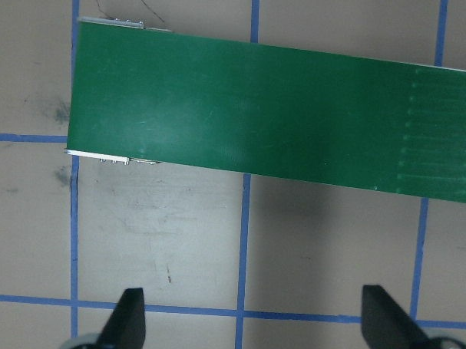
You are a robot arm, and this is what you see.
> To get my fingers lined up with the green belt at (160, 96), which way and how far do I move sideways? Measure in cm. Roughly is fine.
left: 9 cm
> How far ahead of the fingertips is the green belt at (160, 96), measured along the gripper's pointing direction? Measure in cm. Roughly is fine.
about 27 cm
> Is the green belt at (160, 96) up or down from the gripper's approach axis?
up
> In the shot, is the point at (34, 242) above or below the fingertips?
above
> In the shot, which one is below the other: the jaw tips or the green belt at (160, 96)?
the jaw tips
